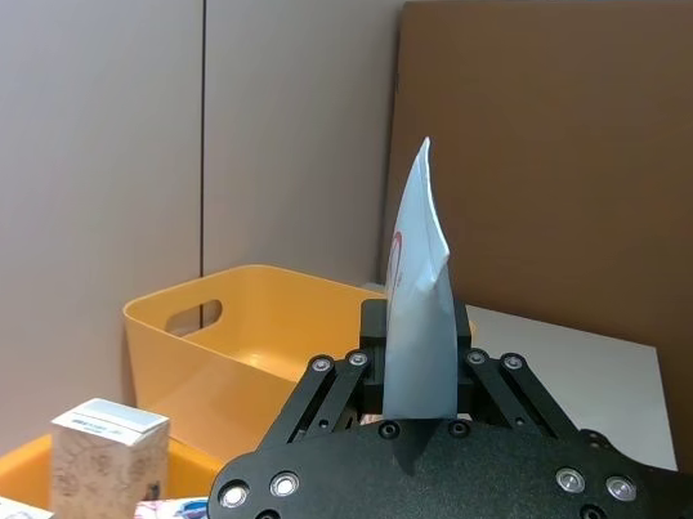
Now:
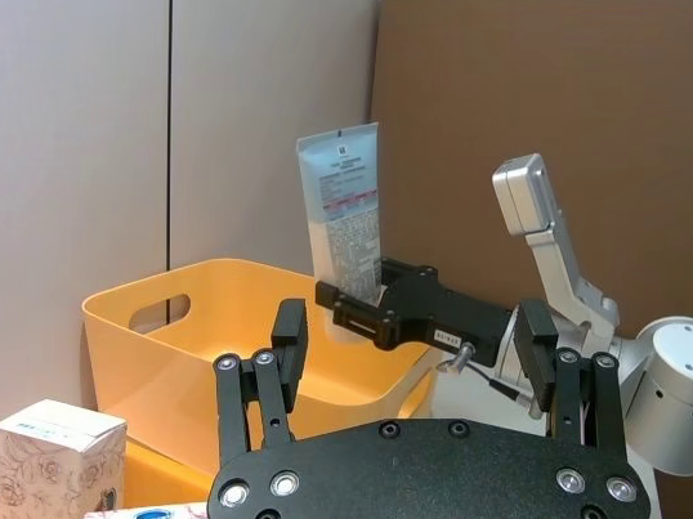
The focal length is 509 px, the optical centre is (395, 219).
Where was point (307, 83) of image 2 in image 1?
[331, 94]
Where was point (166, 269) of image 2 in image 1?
[200, 275]
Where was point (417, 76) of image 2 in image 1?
[439, 85]
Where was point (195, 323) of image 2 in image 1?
[227, 327]
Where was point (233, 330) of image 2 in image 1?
[263, 333]
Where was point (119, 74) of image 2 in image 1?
[157, 91]
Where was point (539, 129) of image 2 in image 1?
[559, 136]
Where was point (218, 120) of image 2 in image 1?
[248, 132]
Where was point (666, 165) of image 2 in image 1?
[688, 170]
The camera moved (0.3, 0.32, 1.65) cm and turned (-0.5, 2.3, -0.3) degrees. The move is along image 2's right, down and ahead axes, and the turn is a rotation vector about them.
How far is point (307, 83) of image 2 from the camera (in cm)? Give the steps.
Match in image 1: (331, 94)
Lens distortion: small
Without the rotation = (331, 94) rotated by (0.5, -2.3, 0.3) degrees = (311, 88)
Parallax in y = 88 - 83 = 5 px, too small to triangulate
Depth ≈ 71.6 cm
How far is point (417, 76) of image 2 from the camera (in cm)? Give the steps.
Match in image 1: (439, 85)
Lens distortion: small
Without the rotation = (439, 85) rotated by (0.5, -2.3, 0.3) degrees = (419, 81)
Parallax in y = 81 - 76 = 5 px, too small to triangulate
Depth ≈ 84.8 cm
